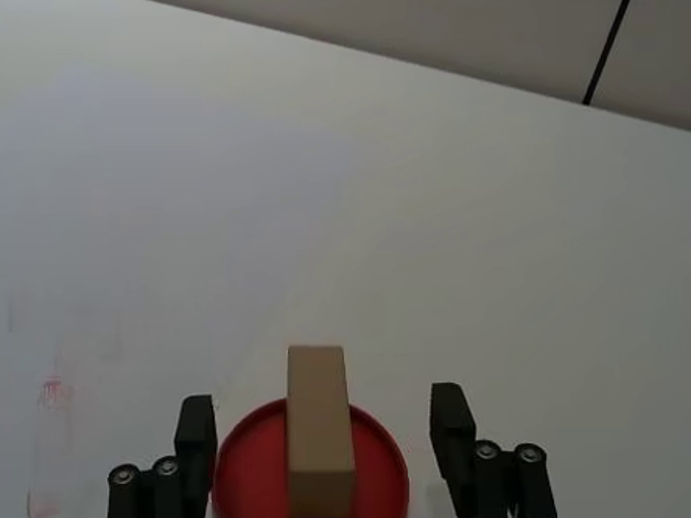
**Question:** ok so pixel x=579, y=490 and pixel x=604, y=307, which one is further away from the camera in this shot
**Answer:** Pixel x=604, y=307

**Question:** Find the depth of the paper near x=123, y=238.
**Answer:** 29.7 cm

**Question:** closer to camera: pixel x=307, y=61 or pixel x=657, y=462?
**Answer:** Pixel x=657, y=462

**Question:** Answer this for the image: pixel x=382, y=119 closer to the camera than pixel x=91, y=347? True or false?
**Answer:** False

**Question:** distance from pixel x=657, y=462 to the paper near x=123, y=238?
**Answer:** 25.4 cm

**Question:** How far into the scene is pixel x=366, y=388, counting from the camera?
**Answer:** 25.6 cm

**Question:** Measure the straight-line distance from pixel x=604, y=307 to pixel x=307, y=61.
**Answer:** 27.4 cm

